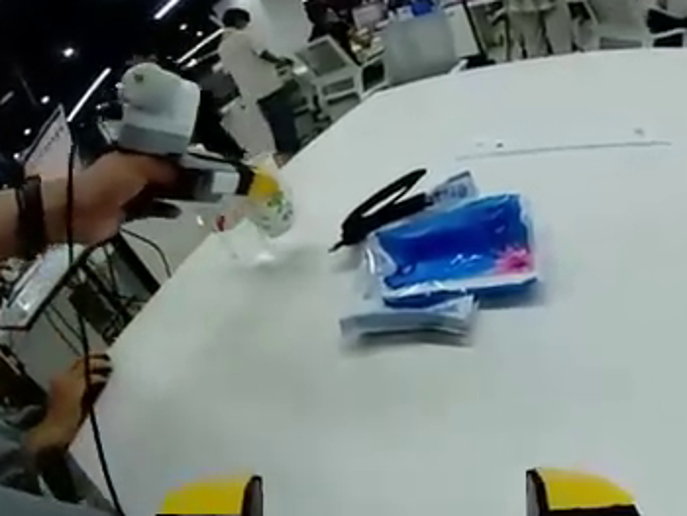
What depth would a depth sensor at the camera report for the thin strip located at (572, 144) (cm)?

About 45.9cm from the camera.

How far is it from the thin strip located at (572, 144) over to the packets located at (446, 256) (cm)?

Best guess: 27.8cm.

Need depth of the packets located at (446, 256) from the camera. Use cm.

The camera is 33.7cm from the packets located at (446, 256).

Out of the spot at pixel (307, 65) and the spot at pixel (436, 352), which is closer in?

Going with the spot at pixel (436, 352).

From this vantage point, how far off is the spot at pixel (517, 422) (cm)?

21.4cm.

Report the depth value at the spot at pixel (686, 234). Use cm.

About 25.9cm from the camera.

